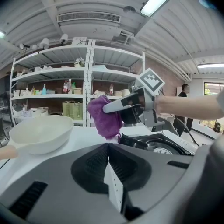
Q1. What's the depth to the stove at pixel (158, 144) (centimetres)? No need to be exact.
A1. 18 centimeters

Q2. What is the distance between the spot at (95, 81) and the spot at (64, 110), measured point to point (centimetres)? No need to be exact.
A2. 99 centimeters

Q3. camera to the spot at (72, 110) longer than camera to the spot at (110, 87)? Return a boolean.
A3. False

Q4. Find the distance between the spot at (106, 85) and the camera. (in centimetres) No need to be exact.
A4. 159 centimeters

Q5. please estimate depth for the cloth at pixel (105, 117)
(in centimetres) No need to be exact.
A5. 20 centimeters

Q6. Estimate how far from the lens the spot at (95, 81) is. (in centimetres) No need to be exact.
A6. 149 centimeters

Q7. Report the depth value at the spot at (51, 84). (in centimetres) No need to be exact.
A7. 122 centimeters

